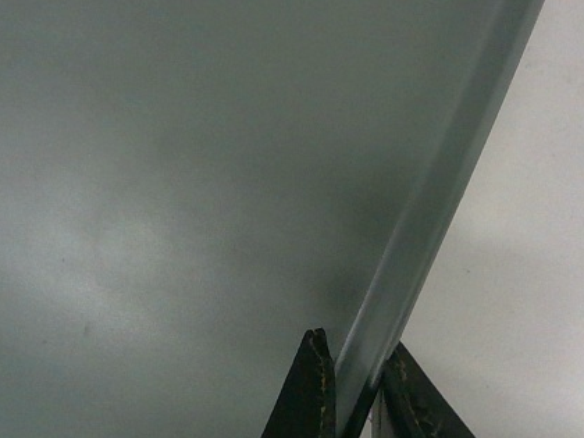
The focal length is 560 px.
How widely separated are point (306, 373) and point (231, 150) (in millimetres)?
55

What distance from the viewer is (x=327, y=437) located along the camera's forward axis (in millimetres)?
75

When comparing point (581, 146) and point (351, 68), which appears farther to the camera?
point (581, 146)

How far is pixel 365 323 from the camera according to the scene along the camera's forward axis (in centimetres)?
10.3

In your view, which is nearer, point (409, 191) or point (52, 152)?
point (409, 191)

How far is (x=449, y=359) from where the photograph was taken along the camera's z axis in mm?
170

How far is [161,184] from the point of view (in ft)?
0.405

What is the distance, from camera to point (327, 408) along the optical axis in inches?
3.15

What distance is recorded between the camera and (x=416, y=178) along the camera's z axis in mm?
112

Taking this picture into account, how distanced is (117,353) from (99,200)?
35 mm

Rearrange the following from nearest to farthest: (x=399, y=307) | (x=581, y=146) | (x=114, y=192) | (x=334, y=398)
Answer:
(x=334, y=398)
(x=399, y=307)
(x=114, y=192)
(x=581, y=146)

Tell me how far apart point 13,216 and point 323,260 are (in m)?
0.076

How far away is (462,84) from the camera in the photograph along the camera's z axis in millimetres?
115

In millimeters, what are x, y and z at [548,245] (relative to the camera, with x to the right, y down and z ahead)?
(82, 9, 178)

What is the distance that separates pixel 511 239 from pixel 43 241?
5.46 inches

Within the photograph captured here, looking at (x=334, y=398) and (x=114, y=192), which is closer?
(x=334, y=398)

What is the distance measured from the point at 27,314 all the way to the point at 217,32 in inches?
3.06

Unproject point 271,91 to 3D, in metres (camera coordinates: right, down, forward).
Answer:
(-0.004, -0.028, 0.123)

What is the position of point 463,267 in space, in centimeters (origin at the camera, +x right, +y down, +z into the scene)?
(5.6, 1.6, 18.0)

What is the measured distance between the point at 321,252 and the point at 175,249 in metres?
0.032

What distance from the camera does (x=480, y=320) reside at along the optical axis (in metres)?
0.173

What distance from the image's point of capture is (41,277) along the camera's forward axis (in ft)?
0.412

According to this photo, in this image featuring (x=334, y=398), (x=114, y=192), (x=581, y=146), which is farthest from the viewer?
(x=581, y=146)
